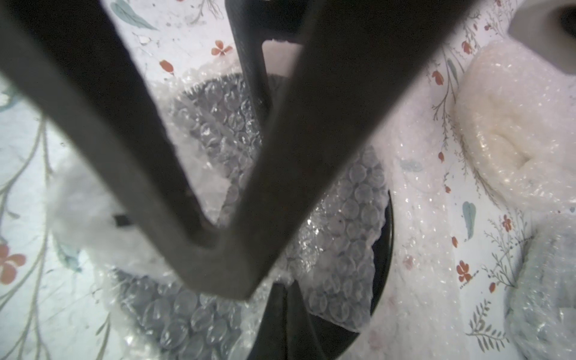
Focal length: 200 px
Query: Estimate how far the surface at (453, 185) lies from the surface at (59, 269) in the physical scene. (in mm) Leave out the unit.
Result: 277
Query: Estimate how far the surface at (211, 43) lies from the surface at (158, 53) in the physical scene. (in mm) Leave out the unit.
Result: 32
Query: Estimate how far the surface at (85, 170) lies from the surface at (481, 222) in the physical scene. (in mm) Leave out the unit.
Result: 299
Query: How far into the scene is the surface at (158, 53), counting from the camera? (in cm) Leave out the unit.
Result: 12.2
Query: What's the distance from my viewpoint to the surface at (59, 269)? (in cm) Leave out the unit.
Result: 9.2
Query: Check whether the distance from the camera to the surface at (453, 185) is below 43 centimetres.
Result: Yes.
